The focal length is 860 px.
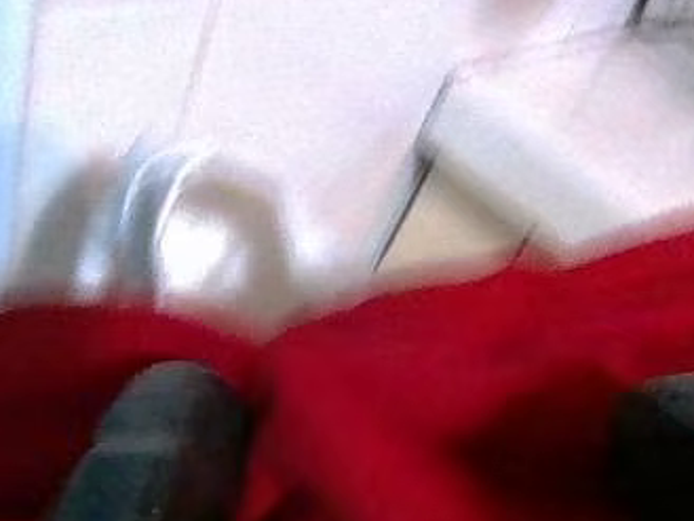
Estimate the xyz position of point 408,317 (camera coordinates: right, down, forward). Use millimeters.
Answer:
(8, 7, 107)

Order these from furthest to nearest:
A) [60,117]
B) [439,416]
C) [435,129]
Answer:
[435,129] > [60,117] > [439,416]

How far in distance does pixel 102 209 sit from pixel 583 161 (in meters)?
0.225

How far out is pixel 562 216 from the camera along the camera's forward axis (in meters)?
0.362

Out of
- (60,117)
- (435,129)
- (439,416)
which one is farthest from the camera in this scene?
(435,129)

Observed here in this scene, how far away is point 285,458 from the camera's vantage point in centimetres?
8.8

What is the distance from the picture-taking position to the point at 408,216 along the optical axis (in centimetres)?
41.2

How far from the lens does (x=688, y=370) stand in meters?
0.106

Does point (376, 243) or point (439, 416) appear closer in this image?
point (439, 416)

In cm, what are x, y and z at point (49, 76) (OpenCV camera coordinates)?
(-6.7, -4.1, 19.9)

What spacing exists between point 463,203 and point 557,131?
5.3 centimetres

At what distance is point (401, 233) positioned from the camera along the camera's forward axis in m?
0.417

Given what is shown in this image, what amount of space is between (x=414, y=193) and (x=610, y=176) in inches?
3.45

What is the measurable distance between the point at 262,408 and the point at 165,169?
16.4cm

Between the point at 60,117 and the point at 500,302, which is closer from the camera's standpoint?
the point at 500,302

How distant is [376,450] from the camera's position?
8.7 centimetres

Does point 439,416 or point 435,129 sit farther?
point 435,129

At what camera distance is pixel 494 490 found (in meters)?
0.090

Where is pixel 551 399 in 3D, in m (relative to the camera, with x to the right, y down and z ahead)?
(0.024, 0.016, 0.099)

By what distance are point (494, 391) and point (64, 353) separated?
5.1 centimetres

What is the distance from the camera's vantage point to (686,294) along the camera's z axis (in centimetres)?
12.2

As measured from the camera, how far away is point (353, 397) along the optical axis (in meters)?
0.091

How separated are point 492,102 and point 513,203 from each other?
4.5 cm
